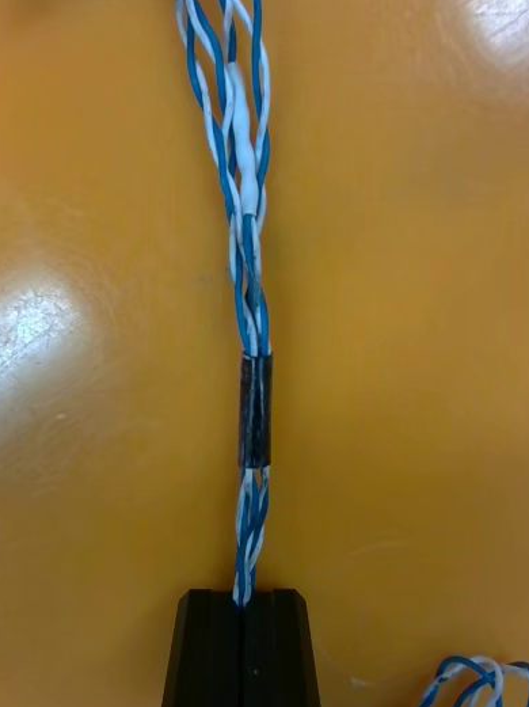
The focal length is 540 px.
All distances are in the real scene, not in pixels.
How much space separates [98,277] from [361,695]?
9.3cm

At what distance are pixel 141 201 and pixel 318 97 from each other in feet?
0.107

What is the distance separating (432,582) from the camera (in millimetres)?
99

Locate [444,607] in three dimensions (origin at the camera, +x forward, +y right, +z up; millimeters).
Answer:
(100, 33, -47)

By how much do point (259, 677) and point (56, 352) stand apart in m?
0.063

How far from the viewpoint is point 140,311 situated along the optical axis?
0.091 metres

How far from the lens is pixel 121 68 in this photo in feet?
0.273

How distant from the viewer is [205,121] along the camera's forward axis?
0.272ft

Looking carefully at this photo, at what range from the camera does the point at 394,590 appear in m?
0.100

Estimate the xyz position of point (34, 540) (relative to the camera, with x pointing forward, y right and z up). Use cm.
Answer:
(10.2, -4.4, -3.6)

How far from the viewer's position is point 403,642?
0.102 meters

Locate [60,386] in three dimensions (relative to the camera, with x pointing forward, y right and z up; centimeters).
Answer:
(9.5, -3.7, -0.6)

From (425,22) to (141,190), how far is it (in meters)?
0.051

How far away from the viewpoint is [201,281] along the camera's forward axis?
9.0cm

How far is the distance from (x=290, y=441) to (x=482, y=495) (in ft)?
0.114

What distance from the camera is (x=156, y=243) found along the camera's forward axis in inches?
3.49

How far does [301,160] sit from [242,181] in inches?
0.42

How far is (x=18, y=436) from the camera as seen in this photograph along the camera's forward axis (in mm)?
97
